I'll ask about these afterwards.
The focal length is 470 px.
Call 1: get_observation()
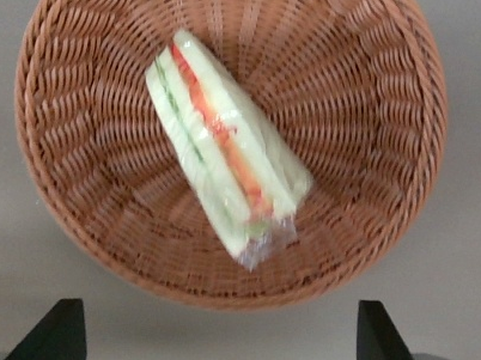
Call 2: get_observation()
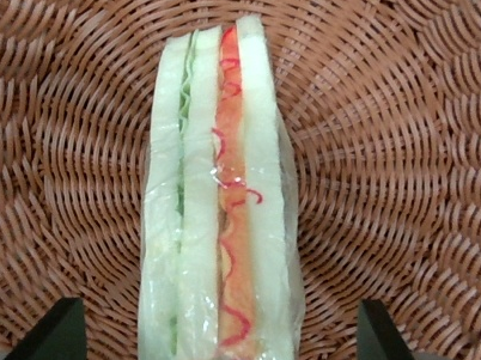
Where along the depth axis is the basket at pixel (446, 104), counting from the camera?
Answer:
8.8 in.
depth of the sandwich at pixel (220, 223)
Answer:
6.2 in.
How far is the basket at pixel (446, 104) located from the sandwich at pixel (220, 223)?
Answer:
5.4 in.
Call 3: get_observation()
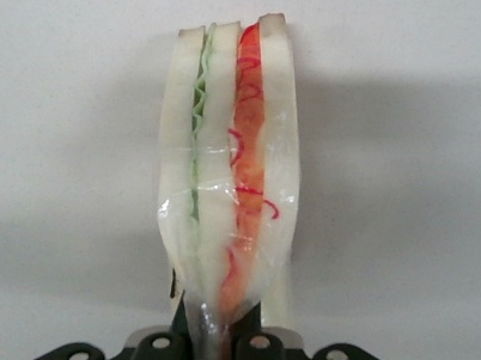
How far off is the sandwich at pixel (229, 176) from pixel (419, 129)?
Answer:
4.8 in.
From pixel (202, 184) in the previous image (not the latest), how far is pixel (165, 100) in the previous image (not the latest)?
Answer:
1.8 in.
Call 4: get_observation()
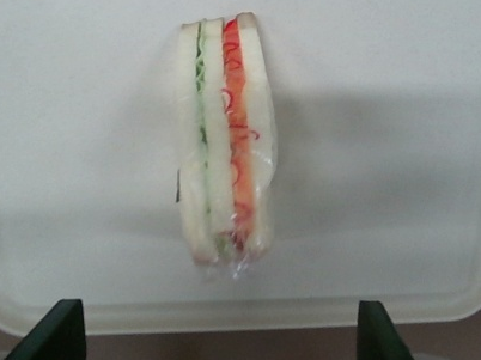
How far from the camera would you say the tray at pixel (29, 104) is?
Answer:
11.8 in.
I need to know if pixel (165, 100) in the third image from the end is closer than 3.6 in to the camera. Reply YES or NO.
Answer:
NO.
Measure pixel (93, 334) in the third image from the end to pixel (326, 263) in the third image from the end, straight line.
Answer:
5.3 in.
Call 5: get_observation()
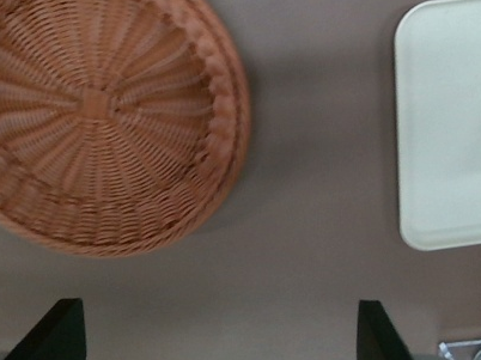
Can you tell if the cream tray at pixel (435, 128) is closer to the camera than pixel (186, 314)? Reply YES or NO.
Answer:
YES.
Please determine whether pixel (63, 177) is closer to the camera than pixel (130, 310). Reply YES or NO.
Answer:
YES.
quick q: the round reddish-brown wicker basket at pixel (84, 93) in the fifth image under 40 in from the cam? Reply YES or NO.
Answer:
YES.
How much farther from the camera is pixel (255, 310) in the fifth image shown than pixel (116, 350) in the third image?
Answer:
11.3 in.
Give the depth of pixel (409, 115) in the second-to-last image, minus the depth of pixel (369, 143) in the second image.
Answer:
3.0 in.
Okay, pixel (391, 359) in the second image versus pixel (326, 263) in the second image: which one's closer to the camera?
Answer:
Pixel (391, 359) in the second image.
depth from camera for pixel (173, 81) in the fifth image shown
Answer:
17.3 in.
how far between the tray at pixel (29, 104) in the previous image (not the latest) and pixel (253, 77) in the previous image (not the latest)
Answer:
6.0 in.
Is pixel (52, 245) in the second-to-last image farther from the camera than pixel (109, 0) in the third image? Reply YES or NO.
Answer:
YES.
